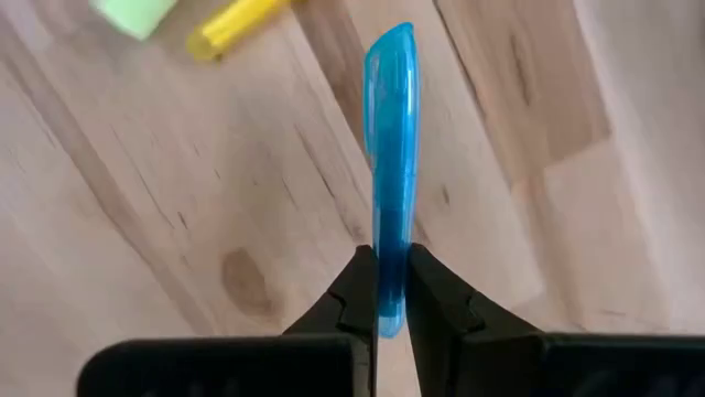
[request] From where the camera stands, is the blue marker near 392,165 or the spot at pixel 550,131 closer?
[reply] blue marker near 392,165
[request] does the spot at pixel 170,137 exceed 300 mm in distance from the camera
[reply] No
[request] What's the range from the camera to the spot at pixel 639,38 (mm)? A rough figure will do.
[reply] 127
